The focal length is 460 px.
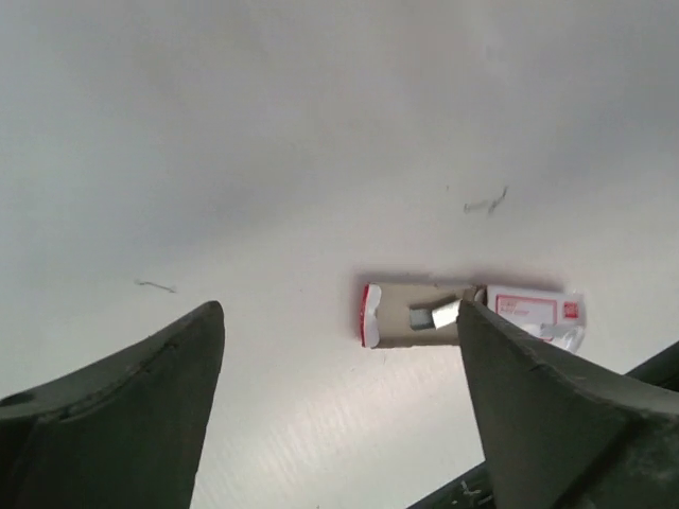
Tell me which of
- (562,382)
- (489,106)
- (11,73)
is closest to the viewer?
(562,382)

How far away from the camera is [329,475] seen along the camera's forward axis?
0.903ft

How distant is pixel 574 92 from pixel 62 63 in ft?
1.006

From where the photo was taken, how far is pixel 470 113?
28.5 cm

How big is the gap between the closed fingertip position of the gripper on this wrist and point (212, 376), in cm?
4.4

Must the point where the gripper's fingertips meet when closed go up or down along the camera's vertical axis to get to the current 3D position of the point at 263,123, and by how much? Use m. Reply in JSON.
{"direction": "up", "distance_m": 0.093}

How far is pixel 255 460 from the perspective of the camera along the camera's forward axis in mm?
267

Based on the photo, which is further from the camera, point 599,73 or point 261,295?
point 599,73

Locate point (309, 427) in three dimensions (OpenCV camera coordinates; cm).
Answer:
(-1.8, 10.4, 27.2)

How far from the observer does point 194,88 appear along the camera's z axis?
255 millimetres

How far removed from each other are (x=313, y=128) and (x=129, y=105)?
0.100 metres

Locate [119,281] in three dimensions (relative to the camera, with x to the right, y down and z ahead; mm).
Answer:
(-120, 15, 250)

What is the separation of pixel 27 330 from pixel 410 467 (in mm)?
233

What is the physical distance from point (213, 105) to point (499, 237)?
0.190 meters

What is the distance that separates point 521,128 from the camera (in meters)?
0.292

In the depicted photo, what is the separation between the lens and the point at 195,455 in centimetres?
12.3

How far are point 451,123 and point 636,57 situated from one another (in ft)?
0.474

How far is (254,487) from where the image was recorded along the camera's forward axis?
26.7 centimetres

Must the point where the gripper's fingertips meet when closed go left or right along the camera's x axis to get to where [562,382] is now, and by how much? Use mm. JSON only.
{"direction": "right", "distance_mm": 40}

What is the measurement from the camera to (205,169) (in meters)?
0.257

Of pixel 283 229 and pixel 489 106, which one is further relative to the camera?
pixel 489 106

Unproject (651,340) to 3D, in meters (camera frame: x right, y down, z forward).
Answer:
(0.221, 0.061, 0.316)

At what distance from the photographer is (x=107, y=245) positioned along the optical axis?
0.248 meters

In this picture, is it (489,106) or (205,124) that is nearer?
(205,124)

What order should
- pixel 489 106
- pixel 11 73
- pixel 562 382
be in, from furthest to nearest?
pixel 489 106 > pixel 11 73 > pixel 562 382

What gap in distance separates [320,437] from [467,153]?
7.73 inches

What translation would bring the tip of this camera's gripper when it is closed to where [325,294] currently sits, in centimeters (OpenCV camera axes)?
(-0.9, 0.5, 12.2)
